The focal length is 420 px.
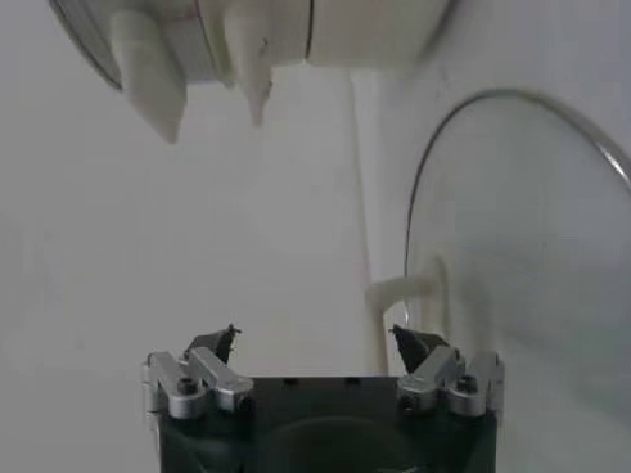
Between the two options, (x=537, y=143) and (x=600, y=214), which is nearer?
(x=600, y=214)

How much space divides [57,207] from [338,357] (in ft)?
1.40

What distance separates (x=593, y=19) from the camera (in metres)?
0.16

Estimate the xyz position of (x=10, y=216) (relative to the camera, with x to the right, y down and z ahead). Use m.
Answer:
(-0.396, -0.026, 0.524)

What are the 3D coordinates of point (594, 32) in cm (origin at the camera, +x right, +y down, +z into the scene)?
(10.1, -7.4, 15.8)

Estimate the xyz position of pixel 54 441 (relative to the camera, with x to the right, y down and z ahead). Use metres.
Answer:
(-0.341, 0.267, 0.528)

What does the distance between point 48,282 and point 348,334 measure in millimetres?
405

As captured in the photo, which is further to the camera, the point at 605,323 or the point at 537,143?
the point at 537,143

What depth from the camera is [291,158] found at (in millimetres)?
573

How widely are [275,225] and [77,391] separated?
33.9 cm

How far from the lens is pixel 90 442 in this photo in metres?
0.54

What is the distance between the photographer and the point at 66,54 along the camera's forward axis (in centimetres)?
53.5

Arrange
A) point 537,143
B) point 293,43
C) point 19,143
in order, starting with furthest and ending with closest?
point 19,143 → point 293,43 → point 537,143

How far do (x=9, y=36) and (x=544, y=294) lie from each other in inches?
26.19

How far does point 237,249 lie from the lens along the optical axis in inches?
22.30

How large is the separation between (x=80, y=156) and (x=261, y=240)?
0.862ft

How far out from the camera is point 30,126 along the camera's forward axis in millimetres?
529

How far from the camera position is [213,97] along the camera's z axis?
56.3cm

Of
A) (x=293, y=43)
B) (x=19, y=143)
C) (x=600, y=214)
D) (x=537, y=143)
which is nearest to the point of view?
(x=600, y=214)

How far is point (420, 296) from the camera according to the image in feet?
1.19

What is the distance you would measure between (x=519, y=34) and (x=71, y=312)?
567 millimetres

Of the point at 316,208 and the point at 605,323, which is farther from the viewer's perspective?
the point at 316,208

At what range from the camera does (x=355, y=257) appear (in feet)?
1.91
